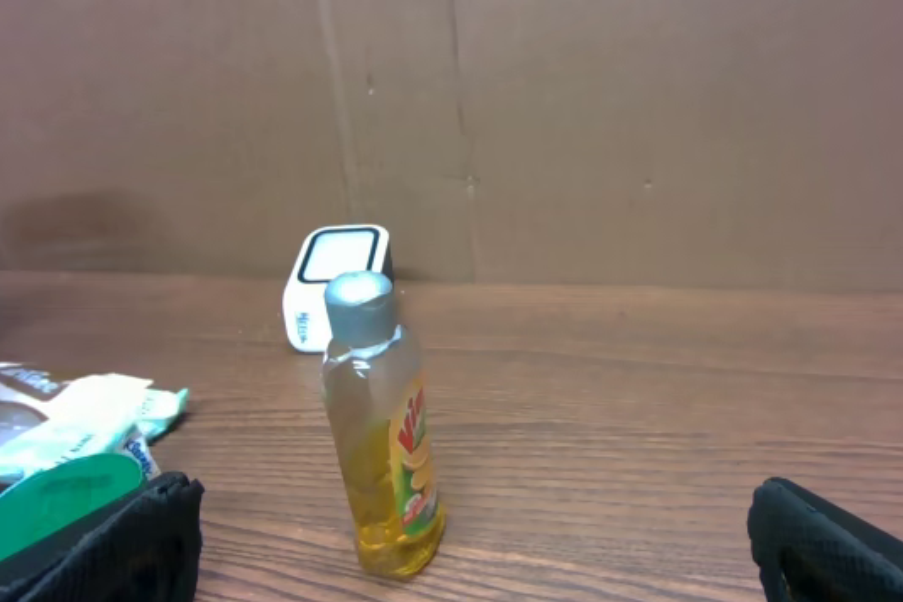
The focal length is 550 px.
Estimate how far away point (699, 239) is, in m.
0.577
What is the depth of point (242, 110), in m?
0.635
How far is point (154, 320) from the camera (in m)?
0.616
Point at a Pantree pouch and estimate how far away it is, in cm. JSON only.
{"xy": [38, 416], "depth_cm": 41.8}
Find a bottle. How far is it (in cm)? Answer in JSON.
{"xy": [371, 369], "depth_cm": 24.9}
